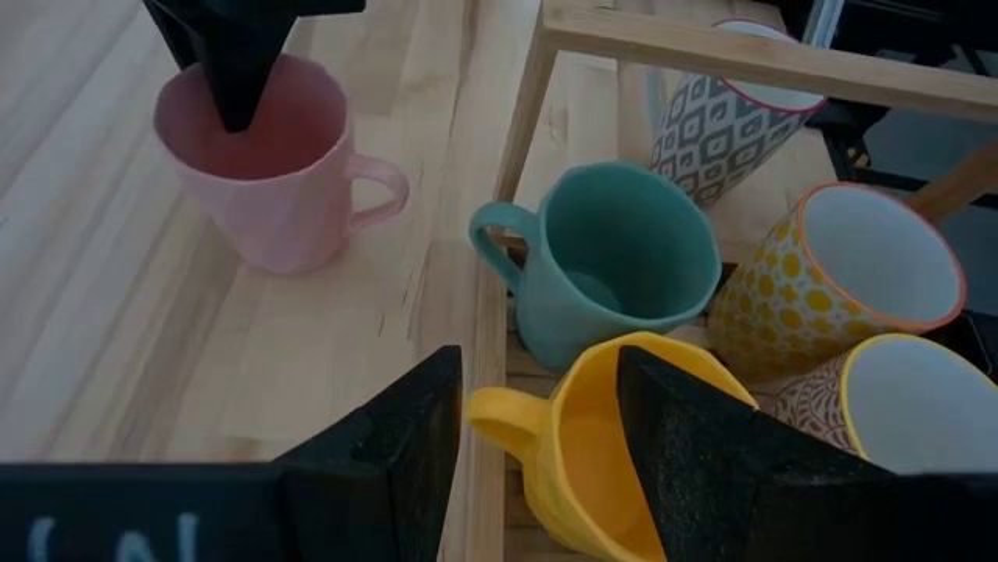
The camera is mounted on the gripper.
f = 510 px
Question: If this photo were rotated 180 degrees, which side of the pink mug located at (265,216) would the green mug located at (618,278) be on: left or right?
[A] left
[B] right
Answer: [A]

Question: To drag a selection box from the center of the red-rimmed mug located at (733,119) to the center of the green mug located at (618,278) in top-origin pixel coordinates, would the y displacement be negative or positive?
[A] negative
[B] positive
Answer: [B]

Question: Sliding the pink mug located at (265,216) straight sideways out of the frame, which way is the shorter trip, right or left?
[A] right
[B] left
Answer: [B]

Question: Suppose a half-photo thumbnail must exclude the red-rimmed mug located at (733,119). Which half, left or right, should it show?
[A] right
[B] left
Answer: [B]

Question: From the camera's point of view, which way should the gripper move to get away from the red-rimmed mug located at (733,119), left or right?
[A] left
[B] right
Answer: [A]

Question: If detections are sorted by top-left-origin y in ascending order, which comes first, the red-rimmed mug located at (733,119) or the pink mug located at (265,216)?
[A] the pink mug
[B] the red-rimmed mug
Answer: [B]

